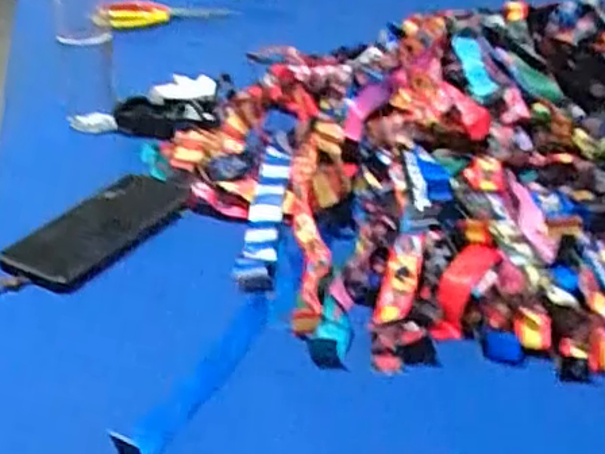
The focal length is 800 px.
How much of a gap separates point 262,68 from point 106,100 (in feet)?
0.690

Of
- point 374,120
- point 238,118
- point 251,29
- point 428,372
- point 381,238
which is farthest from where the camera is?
point 251,29

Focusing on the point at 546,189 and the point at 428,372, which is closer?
the point at 428,372

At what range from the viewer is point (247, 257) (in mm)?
614

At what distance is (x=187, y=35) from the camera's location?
3.717 feet

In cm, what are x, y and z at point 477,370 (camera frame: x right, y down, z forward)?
(11.2, 9.2, 52.2)

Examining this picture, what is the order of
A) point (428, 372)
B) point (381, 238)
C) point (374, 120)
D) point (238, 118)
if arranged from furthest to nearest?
1. point (238, 118)
2. point (374, 120)
3. point (381, 238)
4. point (428, 372)

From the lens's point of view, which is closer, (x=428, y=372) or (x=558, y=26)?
(x=428, y=372)

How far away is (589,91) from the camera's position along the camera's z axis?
733 millimetres

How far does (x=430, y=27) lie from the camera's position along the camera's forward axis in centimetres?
83.1

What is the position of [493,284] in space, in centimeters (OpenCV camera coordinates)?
(12.3, 3.7, 52.2)

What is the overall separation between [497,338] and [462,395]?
0.141 feet

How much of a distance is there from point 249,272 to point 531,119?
0.261m

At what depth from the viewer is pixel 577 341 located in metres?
0.514

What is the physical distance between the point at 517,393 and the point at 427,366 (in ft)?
0.192

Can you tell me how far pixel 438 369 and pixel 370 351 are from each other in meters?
0.045

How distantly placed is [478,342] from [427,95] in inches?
9.81

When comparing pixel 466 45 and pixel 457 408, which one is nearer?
pixel 457 408

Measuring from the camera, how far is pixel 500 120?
0.652m

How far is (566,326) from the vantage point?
52.1 cm

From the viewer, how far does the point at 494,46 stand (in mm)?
704

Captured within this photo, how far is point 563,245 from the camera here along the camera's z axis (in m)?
0.563

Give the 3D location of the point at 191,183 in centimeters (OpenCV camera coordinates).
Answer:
(-10.1, -4.0, 71.7)
